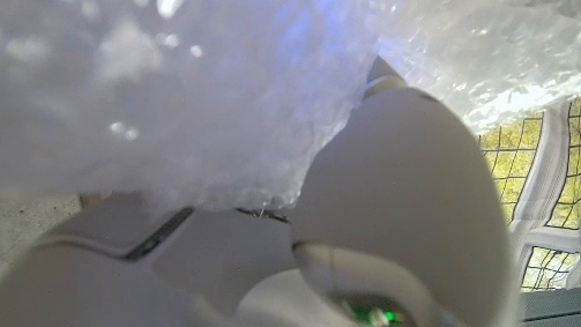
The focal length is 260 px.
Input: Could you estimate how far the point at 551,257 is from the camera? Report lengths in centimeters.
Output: Roughly 73.2 cm from the viewpoint.
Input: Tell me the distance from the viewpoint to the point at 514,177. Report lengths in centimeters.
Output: Depth: 61.6 cm.
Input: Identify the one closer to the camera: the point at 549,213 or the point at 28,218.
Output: The point at 28,218 is the nearer one.
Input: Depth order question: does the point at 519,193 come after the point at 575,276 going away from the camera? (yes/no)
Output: no
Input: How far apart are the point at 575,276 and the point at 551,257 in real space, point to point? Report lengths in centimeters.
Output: Around 15.1 cm, point to point.
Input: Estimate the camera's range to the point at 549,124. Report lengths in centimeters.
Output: Around 58.7 cm.
